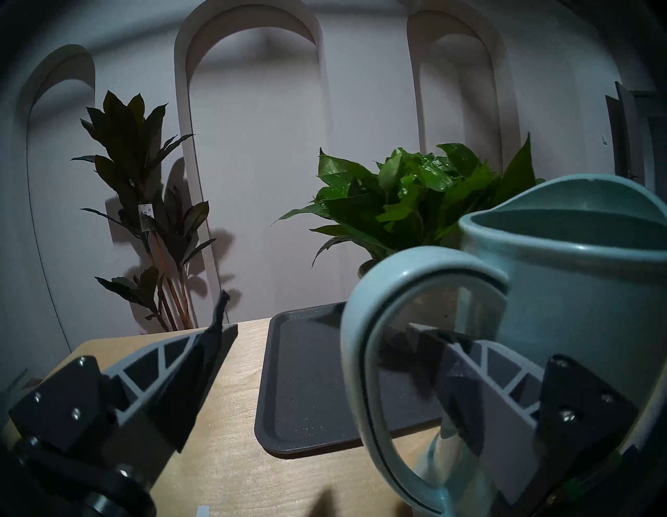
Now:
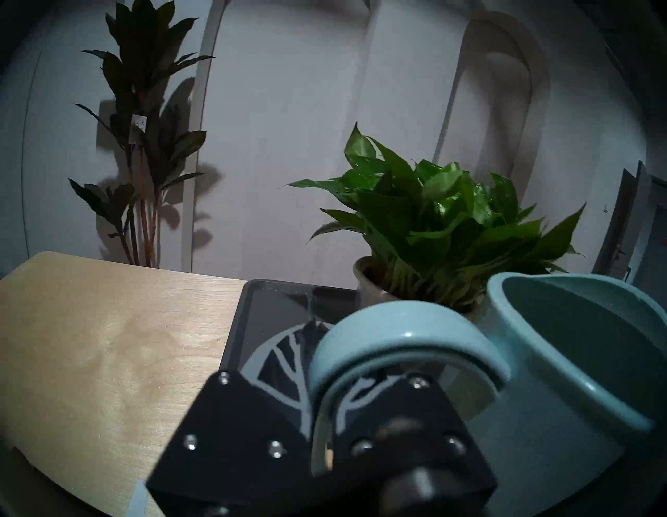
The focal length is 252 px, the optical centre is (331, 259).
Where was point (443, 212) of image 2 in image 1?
[406, 193]
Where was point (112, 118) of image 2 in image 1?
[120, 213]
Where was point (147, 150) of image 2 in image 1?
[161, 232]
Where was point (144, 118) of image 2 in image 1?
[149, 205]
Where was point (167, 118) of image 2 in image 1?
[169, 200]
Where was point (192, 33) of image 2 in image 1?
[167, 118]
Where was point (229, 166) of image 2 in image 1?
[238, 226]
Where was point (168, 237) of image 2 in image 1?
[201, 305]
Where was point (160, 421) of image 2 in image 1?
[213, 452]
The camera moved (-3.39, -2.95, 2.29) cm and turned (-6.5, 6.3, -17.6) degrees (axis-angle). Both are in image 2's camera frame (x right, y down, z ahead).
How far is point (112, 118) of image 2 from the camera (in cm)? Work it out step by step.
Same point in image 1: (120, 213)
Lens distortion: too large to triangulate
Estimated depth ≈ 96.8 cm
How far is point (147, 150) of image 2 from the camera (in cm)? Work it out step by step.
Same point in image 1: (161, 232)
Lens distortion: too large to triangulate
Estimated depth ≈ 104.9 cm
